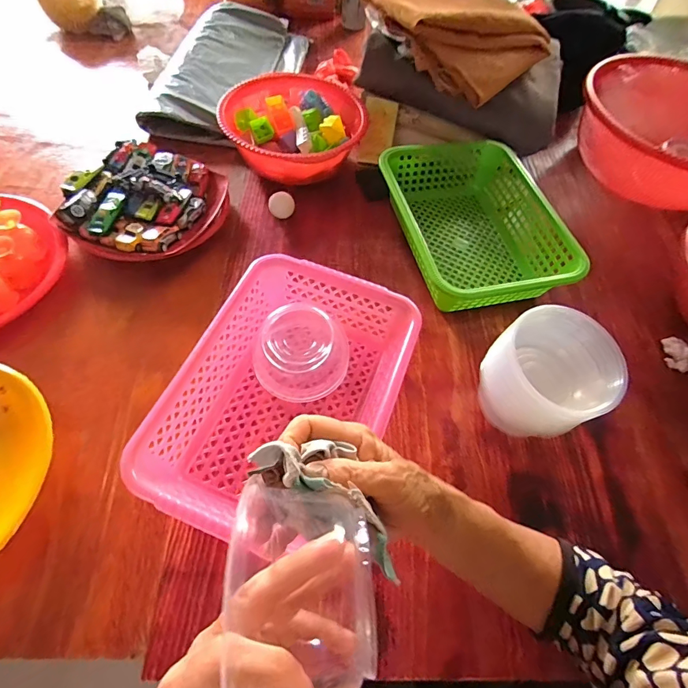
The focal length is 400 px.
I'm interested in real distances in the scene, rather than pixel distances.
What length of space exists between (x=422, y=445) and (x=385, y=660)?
205 millimetres

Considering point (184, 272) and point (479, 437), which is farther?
point (184, 272)

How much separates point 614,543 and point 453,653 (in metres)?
0.205

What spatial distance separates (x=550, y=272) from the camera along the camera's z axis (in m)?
0.571

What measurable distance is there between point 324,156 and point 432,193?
0.188 metres

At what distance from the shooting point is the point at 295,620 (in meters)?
0.220

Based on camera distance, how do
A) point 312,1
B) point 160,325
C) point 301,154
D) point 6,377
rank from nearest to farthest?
1. point 6,377
2. point 160,325
3. point 301,154
4. point 312,1

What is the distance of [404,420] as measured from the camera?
19.12 inches

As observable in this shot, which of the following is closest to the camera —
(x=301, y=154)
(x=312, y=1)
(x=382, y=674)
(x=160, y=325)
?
(x=382, y=674)

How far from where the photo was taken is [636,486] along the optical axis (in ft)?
1.487

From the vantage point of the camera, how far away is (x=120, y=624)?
1.199 feet

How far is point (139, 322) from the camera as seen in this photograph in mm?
541

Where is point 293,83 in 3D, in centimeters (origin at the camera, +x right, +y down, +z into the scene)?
(-8.9, -45.9, 71.1)

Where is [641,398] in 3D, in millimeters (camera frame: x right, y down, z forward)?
(367, 67, 498)

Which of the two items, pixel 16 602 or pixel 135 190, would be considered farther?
pixel 135 190

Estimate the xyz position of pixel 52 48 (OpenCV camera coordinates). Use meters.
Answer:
(-0.675, -0.686, 0.937)

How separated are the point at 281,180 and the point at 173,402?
418mm

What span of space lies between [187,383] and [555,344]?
398mm

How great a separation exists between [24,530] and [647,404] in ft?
2.277

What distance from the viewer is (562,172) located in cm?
75.5

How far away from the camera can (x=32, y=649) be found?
348 mm

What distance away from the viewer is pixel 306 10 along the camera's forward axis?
1.002 metres

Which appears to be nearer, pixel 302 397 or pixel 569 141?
pixel 302 397
